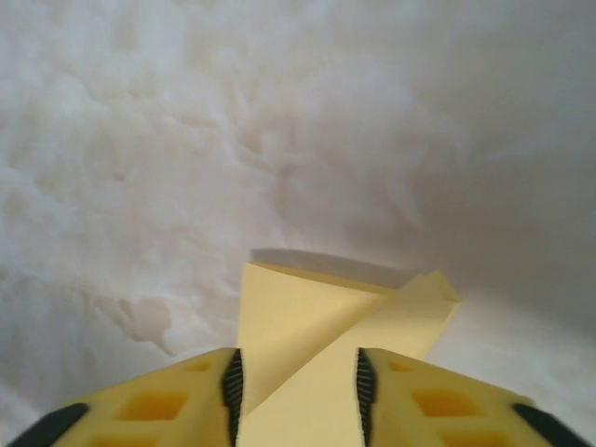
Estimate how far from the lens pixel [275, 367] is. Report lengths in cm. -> 14.9 cm.
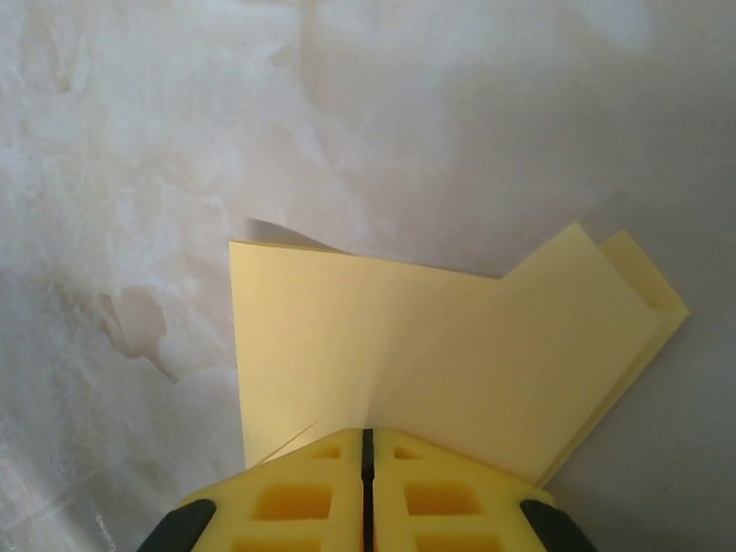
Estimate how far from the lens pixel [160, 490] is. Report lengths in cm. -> 15.8 cm.
